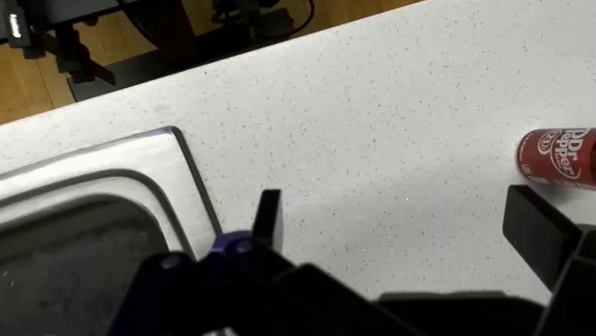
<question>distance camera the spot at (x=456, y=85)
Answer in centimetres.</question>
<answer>42.5 centimetres.</answer>
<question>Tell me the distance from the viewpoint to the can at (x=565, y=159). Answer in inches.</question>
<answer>14.8 inches.</answer>
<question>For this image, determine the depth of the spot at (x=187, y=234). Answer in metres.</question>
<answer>0.379 metres.</answer>
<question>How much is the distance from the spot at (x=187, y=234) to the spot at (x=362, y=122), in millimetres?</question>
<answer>196 millimetres.</answer>
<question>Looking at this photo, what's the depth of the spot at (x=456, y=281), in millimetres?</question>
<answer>441 millimetres.</answer>
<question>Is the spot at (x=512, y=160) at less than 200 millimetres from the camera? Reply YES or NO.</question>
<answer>NO.</answer>
